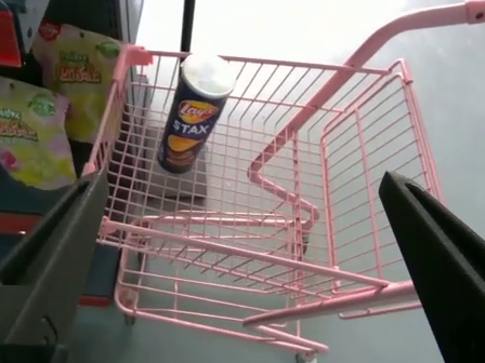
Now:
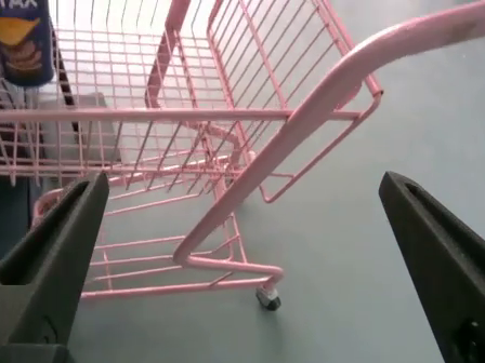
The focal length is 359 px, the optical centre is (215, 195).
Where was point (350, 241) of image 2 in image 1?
[399, 330]
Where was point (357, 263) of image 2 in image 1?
[401, 353]
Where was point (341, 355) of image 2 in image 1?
out of view
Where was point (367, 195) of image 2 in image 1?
hidden
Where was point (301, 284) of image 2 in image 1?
[341, 358]
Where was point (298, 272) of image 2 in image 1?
[341, 346]
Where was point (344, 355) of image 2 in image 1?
out of view
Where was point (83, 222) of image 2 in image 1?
on the gripper
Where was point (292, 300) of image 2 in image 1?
out of view
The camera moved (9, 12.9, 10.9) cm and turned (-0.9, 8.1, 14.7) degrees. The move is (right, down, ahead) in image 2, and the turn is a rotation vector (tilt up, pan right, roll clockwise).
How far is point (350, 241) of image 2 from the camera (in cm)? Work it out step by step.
In image 1: (399, 330)
Lens distortion: small
With the camera's turn undone = (399, 330) rotated by (0.9, -8.1, -14.7) degrees = (364, 274)
Disparity in y = 274 − 241 = 33 px
Pixels from centre = 274 − 195 = 79 px
Depth = (focal length × move down − pixels from centre × move ahead) / disparity = (359 × 12.9 − 79 × 10.9) / 33 = (4631.1 − 861.1) / 33 = 3770 / 33 = 114.2 cm
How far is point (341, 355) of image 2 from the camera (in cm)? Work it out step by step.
In image 1: out of view, so can't triangulate
Depth by eye ≈ 96.6 cm
